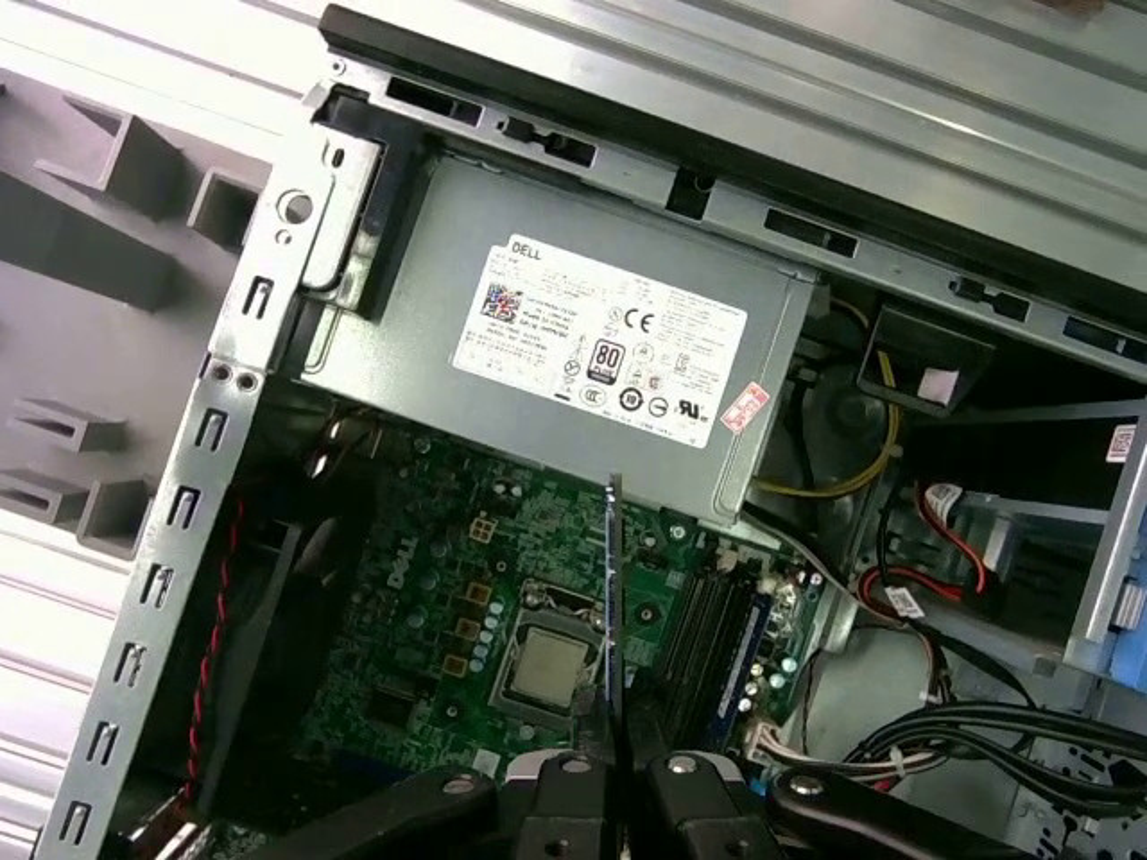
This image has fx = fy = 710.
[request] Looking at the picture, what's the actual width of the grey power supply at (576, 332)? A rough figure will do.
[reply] Roughly 8 cm.
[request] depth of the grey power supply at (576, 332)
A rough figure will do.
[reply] It's 21 cm away.
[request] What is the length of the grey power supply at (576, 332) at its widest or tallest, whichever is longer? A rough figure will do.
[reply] Around 12 cm long.
